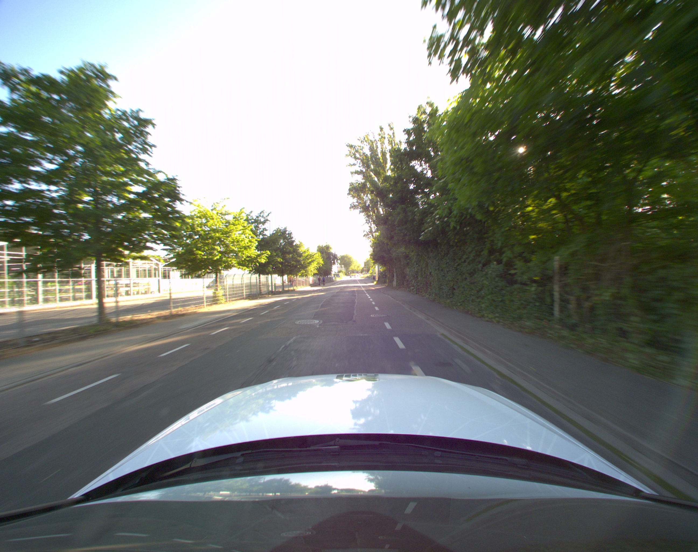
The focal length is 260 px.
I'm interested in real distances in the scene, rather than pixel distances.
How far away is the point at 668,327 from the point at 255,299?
66.0ft

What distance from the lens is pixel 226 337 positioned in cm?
676

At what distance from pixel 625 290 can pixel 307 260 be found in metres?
34.9

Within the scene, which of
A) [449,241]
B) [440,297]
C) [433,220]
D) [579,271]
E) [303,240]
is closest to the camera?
[579,271]

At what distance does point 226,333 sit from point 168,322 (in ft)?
13.8

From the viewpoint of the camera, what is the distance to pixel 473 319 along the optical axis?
7.66m

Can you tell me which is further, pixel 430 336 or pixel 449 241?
pixel 449 241

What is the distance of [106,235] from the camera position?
26.9 feet

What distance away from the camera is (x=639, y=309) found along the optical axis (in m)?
4.28

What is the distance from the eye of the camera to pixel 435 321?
26.4 feet

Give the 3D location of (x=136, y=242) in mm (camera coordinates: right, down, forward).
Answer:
(-7404, -1081, 8911)

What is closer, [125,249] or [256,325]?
[256,325]

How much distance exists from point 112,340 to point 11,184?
4785mm

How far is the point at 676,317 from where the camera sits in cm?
387

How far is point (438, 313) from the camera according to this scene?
9136mm

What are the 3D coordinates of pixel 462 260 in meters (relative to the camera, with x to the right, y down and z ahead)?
(4.37, -0.56, 10.54)

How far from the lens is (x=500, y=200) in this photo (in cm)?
595

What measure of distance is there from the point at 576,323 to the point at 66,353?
1086 cm

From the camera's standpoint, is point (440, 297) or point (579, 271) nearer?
point (579, 271)

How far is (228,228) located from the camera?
14537 mm

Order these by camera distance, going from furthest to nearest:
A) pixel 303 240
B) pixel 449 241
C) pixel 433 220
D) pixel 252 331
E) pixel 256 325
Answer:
1. pixel 303 240
2. pixel 449 241
3. pixel 433 220
4. pixel 256 325
5. pixel 252 331

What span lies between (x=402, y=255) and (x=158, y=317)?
17.6m

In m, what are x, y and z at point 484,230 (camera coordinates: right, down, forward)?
(4.79, -1.57, 9.53)
